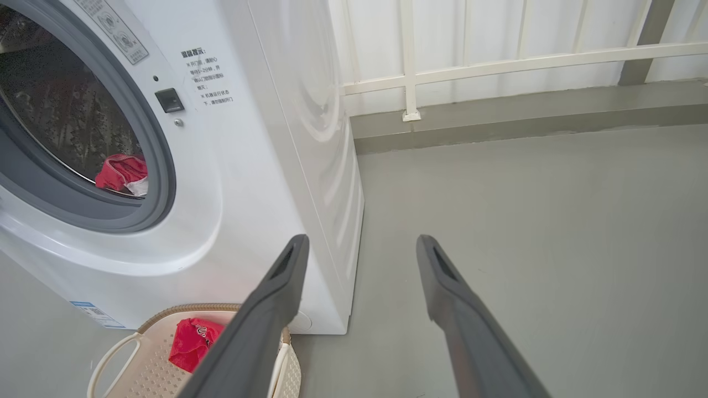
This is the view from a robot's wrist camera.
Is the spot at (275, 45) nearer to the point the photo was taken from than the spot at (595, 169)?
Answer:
yes
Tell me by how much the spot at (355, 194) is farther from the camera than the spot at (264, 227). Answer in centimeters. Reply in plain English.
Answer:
by 39.1 cm
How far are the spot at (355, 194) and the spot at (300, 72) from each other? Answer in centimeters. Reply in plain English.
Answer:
The distance is about 40.8 cm.
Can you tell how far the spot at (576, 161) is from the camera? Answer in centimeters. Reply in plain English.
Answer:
Its depth is about 87.4 cm.
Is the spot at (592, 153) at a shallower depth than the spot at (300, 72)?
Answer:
no
